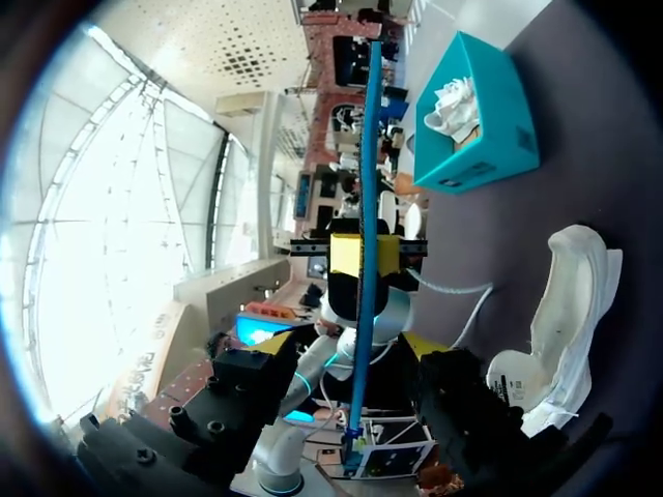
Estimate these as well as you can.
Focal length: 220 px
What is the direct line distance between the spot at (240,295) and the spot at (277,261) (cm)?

About 198.9 cm apart.

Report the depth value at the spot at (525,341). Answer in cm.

Close to 25.8 cm.

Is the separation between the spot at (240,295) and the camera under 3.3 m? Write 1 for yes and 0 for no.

0

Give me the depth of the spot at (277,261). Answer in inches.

302.2 in or so.

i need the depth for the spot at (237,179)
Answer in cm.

That's 683.4 cm.

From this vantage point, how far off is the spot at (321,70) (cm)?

Somewhere near 462.9 cm.

